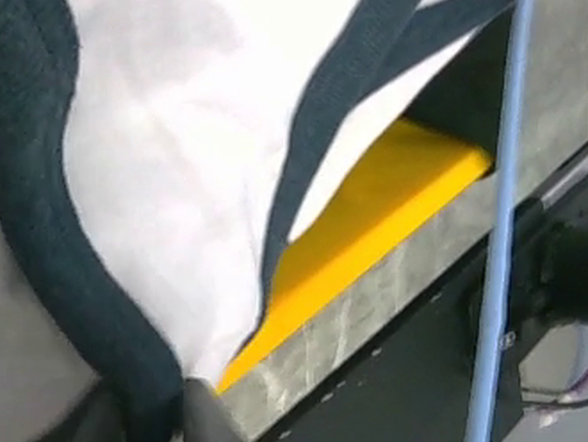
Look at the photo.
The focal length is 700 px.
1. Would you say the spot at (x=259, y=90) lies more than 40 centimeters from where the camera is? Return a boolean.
False
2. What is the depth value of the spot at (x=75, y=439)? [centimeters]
9.6 centimeters
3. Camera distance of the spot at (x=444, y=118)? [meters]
0.296 meters
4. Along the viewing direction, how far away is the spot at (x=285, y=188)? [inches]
6.8 inches
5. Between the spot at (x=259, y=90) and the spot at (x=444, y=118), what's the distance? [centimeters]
15.4 centimeters
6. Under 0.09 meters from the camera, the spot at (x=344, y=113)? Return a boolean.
False
